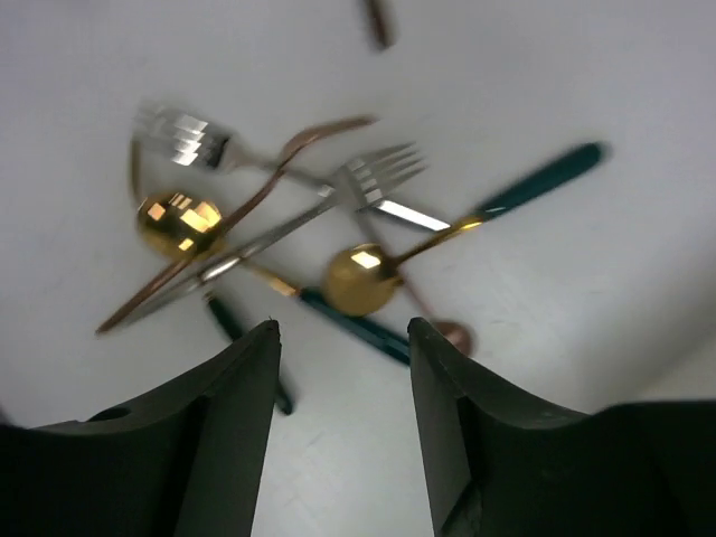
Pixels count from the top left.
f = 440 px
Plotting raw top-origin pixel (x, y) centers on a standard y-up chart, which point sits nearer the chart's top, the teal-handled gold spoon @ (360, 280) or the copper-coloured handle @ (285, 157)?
the teal-handled gold spoon
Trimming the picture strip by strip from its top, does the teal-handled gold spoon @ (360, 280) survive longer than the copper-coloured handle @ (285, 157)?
yes
